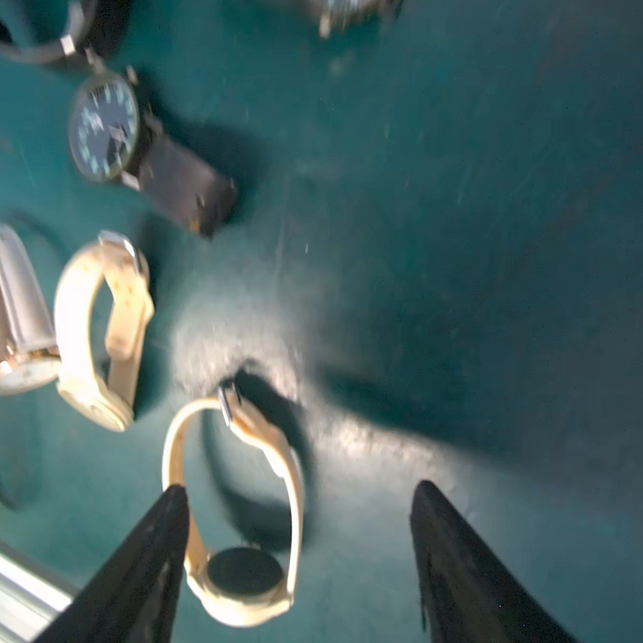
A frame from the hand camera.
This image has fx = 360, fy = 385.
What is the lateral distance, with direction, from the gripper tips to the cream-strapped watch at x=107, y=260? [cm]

Left 7 centimeters.

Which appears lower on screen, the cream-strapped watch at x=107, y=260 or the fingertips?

The fingertips.

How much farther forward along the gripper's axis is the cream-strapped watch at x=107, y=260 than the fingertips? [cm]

6 centimeters.

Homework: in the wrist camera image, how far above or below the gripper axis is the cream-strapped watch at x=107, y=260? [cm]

Up 4 centimeters.

